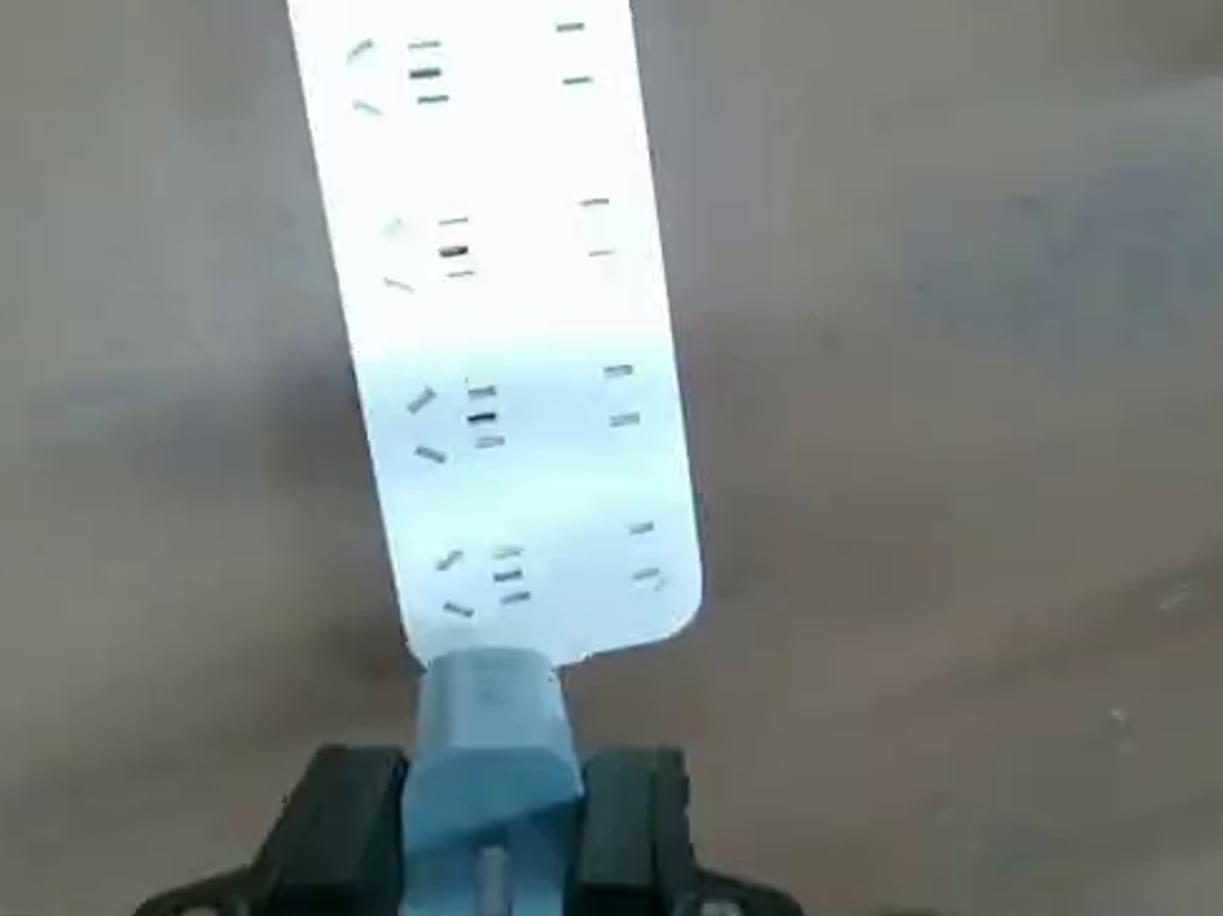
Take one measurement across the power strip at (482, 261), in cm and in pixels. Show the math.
True size ≈ 8.0 cm
Edges: (338, 281), (657, 239)
Apparent size = sqrt((657 - 338)^2 + (281 - 239)^2) = 322 px
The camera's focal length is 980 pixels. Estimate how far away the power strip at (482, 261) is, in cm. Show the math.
Distance = focal length * true size / apparent size = 980 * 8.0 / 322 = 24.3 cm
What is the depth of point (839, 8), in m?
0.261
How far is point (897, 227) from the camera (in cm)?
27.5
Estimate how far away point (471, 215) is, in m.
0.239
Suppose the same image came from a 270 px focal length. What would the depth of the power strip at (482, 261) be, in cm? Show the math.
Distance = focal length * true size / apparent size = 270 * 8.0 / 322 = 6.7 cm
